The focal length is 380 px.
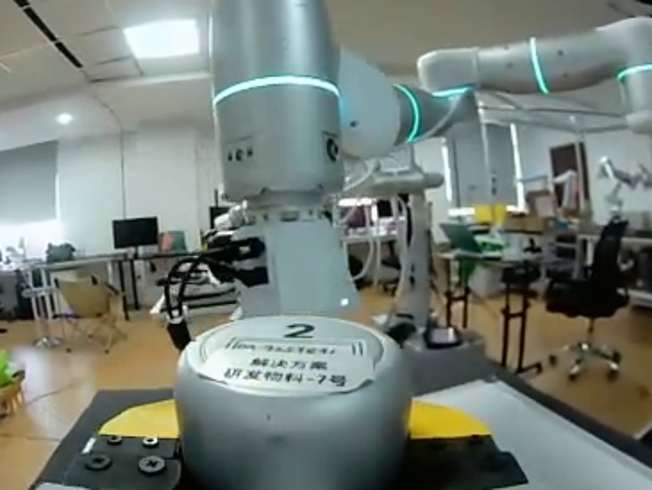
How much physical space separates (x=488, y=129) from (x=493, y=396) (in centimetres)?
473.6

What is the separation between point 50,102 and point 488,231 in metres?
5.199

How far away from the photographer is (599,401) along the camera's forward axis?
4.904ft

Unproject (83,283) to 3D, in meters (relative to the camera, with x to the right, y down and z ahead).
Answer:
(-2.088, 0.340, 2.773)

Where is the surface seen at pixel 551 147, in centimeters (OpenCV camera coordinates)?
(324.8, -137.4, 461.3)

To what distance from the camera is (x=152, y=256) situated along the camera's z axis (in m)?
4.275

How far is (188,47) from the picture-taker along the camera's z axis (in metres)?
2.829

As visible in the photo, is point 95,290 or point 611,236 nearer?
point 611,236

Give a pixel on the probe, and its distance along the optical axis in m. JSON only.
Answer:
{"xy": [293, 462], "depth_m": 0.060}

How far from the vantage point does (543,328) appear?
2734 millimetres

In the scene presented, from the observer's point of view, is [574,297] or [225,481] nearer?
[225,481]

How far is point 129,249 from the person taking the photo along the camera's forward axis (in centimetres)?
426.1

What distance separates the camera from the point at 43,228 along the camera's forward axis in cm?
399.1

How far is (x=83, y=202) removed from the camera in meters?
4.204

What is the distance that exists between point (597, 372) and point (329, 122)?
2431 millimetres

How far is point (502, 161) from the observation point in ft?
14.779

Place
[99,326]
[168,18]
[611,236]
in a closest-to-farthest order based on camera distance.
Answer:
[611,236]
[168,18]
[99,326]

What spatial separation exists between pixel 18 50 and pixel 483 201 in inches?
206.86
